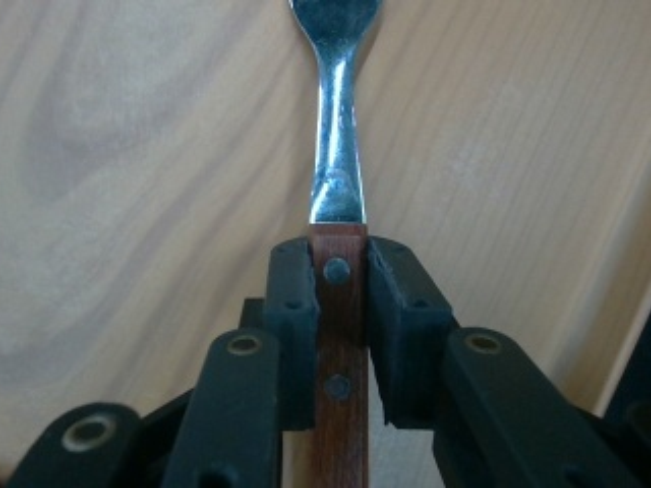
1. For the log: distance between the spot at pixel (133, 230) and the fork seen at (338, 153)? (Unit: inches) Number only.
2.1
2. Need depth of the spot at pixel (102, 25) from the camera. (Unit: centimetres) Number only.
10.3
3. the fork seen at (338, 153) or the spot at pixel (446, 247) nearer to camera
fork seen at (338, 153)
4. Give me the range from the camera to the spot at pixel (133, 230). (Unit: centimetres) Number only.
10.6
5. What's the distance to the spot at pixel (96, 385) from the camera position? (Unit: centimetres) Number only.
10.6
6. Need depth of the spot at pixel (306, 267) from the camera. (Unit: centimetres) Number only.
8.3
